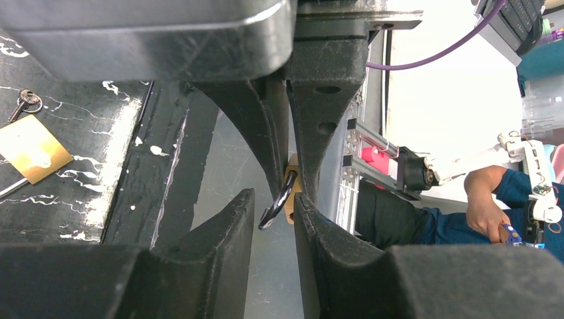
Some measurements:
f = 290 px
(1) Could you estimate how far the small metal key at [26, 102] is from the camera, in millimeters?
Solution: Around 336 mm.
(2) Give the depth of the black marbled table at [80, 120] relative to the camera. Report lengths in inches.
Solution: Around 14.7 in.
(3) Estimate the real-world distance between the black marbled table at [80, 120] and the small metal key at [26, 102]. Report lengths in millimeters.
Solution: Around 56 mm.
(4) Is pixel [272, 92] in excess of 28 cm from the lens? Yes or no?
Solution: No.
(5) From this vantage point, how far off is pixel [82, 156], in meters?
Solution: Around 0.371 m.
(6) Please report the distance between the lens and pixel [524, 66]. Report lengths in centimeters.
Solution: Around 197.2 cm.
